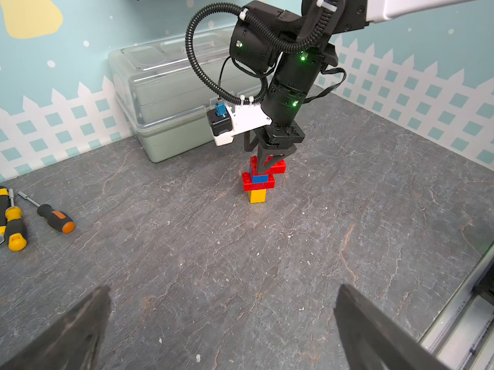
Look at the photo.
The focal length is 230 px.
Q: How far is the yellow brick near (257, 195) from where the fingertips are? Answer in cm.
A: 38.3cm
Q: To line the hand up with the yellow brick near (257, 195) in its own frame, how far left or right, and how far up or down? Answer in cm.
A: right: 7.7cm and down: 16.3cm
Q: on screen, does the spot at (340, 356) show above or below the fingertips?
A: below
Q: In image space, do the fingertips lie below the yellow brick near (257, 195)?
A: yes
